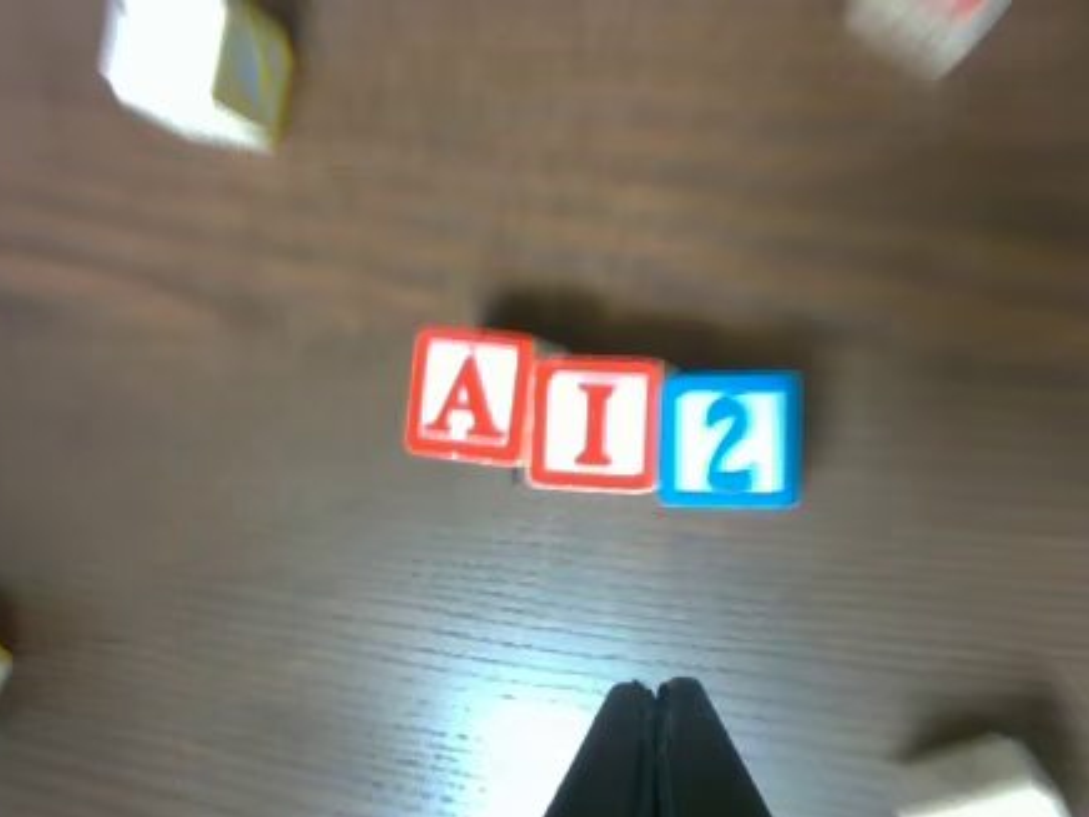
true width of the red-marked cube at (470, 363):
0.029m
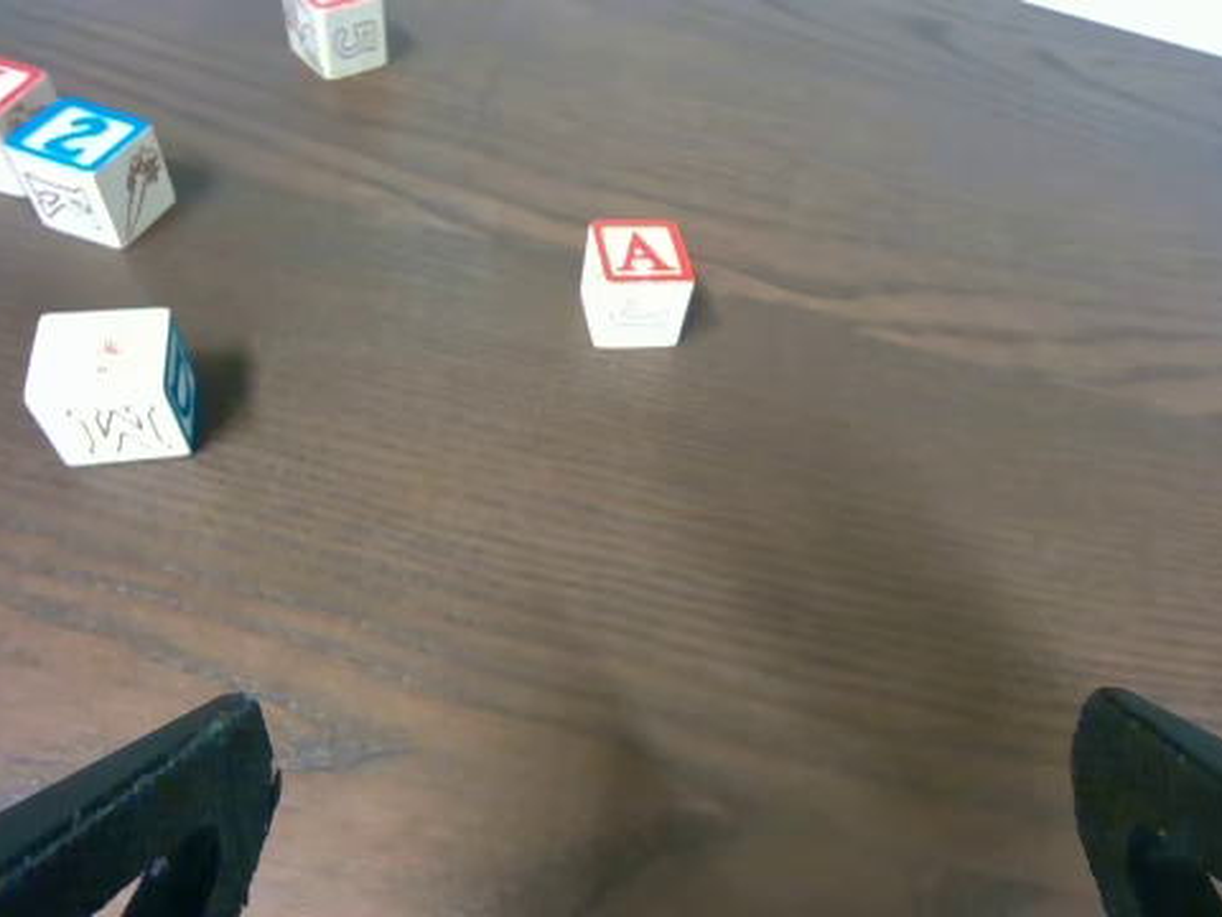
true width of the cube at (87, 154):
0.042m
